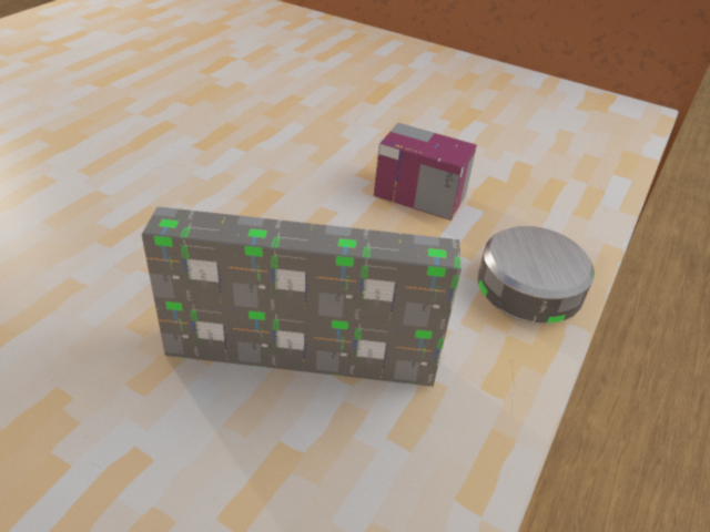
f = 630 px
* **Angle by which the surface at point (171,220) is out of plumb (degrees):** 90
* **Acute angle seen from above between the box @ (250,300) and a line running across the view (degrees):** 5
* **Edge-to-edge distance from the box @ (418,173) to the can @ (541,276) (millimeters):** 59
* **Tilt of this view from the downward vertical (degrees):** 49
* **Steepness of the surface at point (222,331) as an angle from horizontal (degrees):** 90
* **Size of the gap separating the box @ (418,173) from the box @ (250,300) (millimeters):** 165
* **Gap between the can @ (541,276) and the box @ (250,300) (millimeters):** 72
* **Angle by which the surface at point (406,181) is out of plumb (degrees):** 0
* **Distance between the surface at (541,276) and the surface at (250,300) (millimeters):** 219
